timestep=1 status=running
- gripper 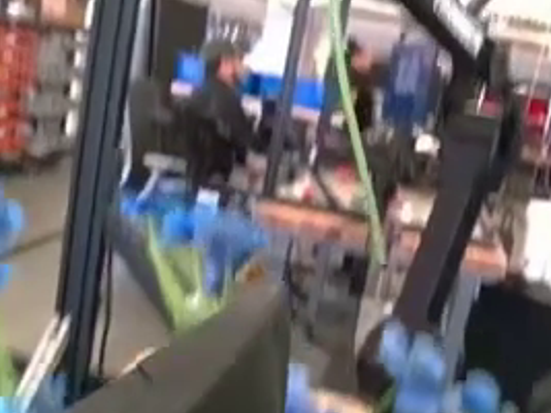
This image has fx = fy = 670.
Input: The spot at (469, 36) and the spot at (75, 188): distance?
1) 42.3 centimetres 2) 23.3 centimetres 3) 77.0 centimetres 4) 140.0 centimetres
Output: 1)
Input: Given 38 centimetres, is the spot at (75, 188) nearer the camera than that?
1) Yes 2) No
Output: 2)
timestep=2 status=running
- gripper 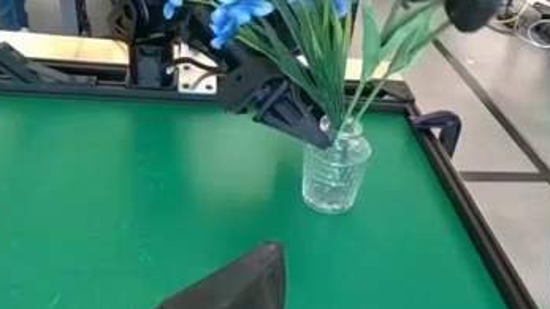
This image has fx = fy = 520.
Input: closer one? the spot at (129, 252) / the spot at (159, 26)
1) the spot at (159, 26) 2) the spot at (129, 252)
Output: 2)
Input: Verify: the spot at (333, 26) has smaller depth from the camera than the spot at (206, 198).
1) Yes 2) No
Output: 1)
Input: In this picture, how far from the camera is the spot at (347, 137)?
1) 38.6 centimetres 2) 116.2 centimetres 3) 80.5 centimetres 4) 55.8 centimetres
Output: 4)
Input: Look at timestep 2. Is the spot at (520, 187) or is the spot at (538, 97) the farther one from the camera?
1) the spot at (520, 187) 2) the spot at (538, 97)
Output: 2)
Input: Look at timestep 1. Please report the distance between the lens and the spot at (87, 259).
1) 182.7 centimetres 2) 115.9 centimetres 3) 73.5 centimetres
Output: 3)
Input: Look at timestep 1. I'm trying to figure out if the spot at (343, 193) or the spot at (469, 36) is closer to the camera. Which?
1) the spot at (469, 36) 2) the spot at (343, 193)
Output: 1)
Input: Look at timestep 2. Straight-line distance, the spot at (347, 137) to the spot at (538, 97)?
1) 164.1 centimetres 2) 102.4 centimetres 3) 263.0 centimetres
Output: 3)
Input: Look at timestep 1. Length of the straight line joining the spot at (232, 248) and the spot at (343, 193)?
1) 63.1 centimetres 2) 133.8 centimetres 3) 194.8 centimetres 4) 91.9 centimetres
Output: 3)
